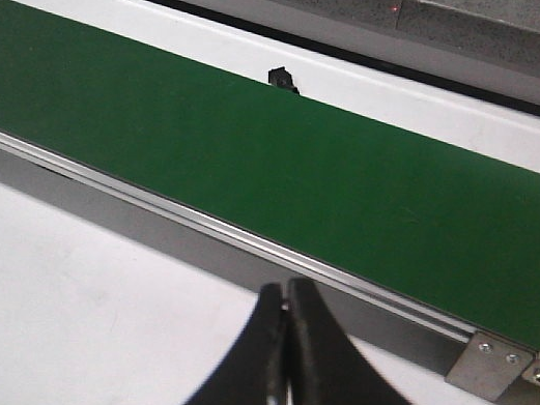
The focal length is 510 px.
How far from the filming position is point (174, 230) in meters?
0.412

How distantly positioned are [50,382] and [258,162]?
0.647 feet

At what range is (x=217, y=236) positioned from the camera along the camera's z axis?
0.344m

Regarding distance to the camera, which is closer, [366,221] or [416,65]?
[366,221]

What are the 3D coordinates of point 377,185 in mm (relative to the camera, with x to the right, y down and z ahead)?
(77, -12, 363)

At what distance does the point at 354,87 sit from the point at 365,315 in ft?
0.923

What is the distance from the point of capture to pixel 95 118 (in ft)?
1.306

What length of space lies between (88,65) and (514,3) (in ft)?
1.333

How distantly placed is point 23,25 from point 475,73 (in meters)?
0.448

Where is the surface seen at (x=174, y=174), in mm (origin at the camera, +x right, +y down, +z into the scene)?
(-67, -20, 361)

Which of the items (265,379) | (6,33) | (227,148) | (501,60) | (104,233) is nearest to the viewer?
(265,379)

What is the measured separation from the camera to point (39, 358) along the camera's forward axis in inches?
13.52

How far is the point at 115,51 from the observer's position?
0.458 m

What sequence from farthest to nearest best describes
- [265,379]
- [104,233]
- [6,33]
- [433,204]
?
1. [6,33]
2. [104,233]
3. [433,204]
4. [265,379]

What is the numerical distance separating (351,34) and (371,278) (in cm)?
34.0

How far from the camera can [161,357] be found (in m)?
0.347

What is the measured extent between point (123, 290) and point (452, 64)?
0.397m

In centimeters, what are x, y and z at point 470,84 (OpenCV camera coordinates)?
(21.6, -12.8, 54.4)

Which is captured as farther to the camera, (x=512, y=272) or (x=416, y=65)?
(x=416, y=65)

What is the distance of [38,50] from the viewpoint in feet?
1.491

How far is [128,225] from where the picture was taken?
1.352 ft

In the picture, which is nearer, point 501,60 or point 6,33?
point 6,33

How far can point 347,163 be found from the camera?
14.81 inches
